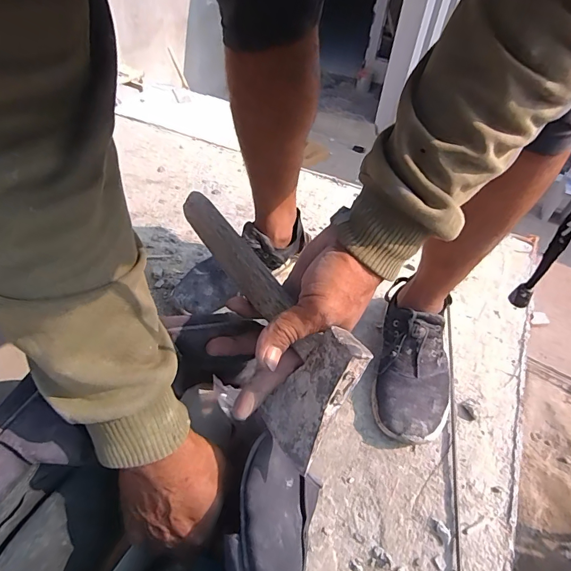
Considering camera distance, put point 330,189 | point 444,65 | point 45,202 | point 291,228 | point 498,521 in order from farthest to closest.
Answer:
point 330,189 → point 291,228 → point 498,521 → point 444,65 → point 45,202

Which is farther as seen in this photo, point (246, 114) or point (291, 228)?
point (291, 228)

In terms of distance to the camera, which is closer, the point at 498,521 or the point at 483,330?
the point at 498,521

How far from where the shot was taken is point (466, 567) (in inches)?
19.11

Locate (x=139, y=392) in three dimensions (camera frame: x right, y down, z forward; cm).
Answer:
(-9.7, 7.2, 26.7)

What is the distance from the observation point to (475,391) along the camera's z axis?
65.7 cm

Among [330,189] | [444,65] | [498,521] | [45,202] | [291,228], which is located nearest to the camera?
[45,202]

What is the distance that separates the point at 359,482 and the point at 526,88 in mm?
490

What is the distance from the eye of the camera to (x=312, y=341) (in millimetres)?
314

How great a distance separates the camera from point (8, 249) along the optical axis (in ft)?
0.664

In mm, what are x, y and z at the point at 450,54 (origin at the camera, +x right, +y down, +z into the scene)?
(111, -154, 286)

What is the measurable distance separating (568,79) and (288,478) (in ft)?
1.131

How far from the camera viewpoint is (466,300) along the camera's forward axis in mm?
793

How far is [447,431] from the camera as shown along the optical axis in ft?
1.978

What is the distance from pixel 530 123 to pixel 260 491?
0.326 meters

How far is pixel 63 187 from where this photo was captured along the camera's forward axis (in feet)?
0.689

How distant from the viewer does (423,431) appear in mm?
562

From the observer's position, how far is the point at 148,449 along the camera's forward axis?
0.286m

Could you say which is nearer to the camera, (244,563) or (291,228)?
(244,563)

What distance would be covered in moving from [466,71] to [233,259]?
235mm

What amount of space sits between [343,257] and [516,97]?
14.5cm

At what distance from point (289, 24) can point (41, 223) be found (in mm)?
401

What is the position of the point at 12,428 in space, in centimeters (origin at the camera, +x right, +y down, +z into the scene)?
(-20.0, 10.5, 29.0)
